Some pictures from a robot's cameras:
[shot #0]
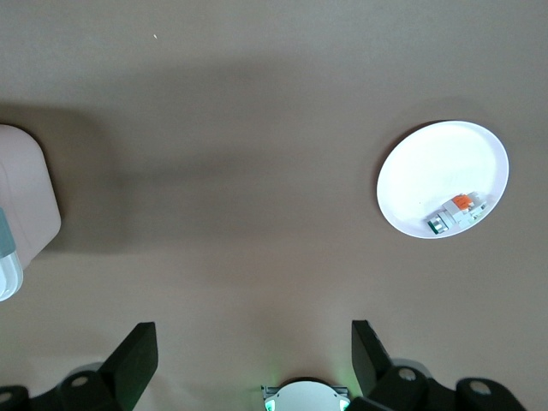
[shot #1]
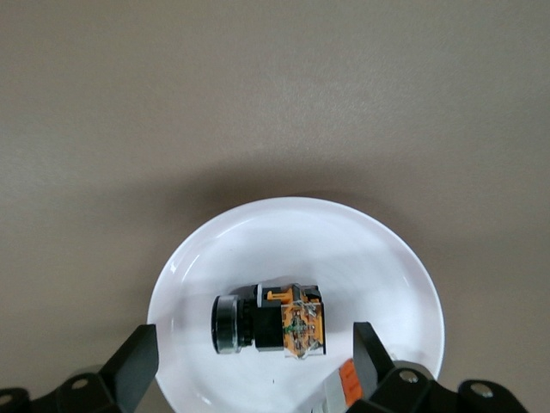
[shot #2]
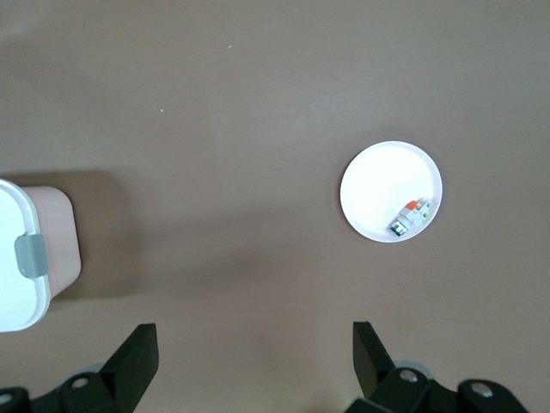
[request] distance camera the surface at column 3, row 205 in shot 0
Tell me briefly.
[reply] It's about 40.0 cm away.
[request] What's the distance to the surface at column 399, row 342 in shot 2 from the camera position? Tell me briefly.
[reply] I'd estimate 66.6 cm.
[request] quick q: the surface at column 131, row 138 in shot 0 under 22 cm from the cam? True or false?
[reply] False
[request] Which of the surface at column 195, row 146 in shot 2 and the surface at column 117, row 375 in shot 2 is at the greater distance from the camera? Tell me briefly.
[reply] The surface at column 195, row 146 in shot 2.
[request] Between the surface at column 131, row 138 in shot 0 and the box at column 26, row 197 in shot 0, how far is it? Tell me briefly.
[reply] Approximately 16.1 cm.
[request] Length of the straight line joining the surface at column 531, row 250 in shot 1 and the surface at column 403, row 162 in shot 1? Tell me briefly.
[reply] About 10.2 cm, straight-line.
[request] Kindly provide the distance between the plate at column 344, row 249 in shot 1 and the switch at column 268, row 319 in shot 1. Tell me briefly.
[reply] Just about 6.3 cm.
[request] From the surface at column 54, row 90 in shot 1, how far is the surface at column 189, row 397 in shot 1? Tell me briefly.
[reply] That's roughly 22.0 cm.
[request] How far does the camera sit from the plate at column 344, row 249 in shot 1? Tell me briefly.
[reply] 21.1 cm.
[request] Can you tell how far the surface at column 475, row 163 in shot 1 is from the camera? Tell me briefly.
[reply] Maybe 20.4 cm.
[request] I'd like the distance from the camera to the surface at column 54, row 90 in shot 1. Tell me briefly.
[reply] I'd say 20.6 cm.
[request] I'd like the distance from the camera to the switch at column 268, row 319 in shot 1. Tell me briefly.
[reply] I'd say 19.6 cm.
